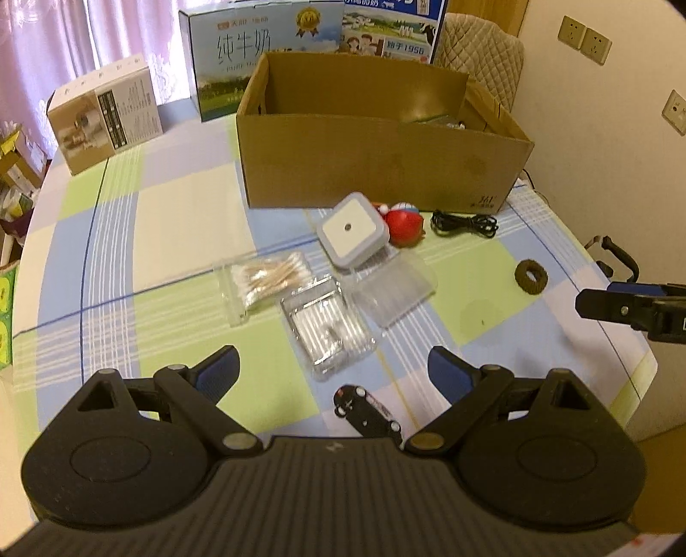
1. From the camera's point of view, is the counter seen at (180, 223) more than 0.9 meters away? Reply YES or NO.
NO
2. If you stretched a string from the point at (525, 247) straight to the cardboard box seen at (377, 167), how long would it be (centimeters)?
23.3 centimeters
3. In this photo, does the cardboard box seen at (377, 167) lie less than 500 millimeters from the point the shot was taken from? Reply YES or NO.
YES
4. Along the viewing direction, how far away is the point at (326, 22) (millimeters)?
438 millimeters
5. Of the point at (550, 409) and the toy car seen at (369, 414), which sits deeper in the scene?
the toy car seen at (369, 414)
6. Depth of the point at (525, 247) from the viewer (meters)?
0.382 meters
